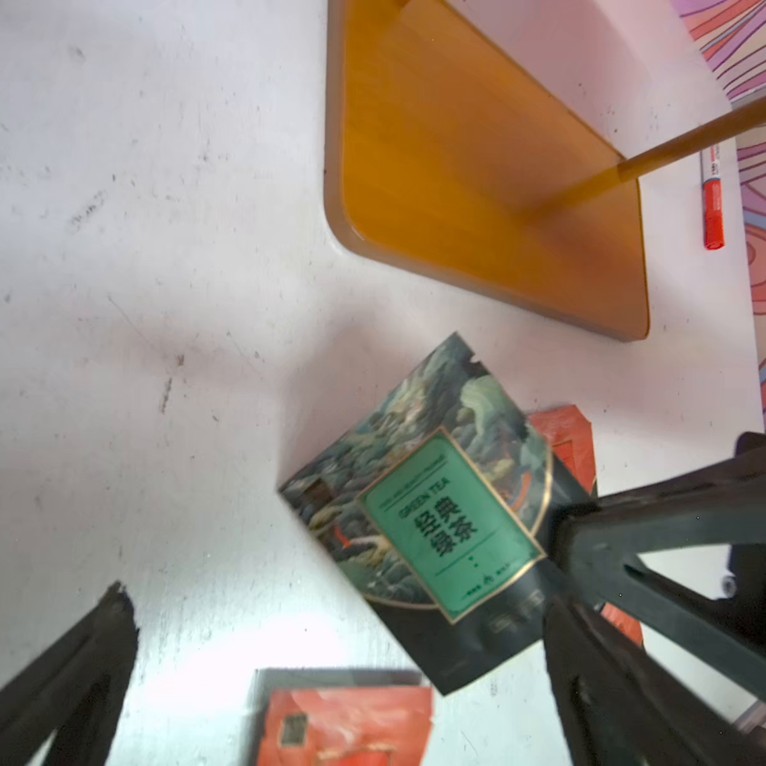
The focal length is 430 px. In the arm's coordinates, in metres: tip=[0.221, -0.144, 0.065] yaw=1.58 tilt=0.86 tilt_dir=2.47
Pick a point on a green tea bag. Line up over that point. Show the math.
Green tea bag: at (440, 525)
Where the gripper would land: (241, 566)
Offset right in the picture ≈ 0.052 m
Offset up in the picture ≈ 0.012 m
Picture right, in the arm's axes = (cos(yaw), sin(yaw)) = (cos(1.58), sin(1.58)) = (-0.009, 1.000)
Picture up, in the arm's axes = (-sin(yaw), cos(yaw)) = (-1.000, -0.009)
Move = offset right × picture right + offset up × picture up = 0.052 × (-0.009, 1.000) + 0.012 × (-1.000, -0.009) = (-0.012, 0.052) m
Target = tip + move = (0.221, -0.144) + (-0.012, 0.052) = (0.209, -0.092) m
Length of the move = √((-0.012)² + 0.052²) = 0.053 m
Already lined up (within 0.02 m)? 0.053 ≥ 0.02, so no
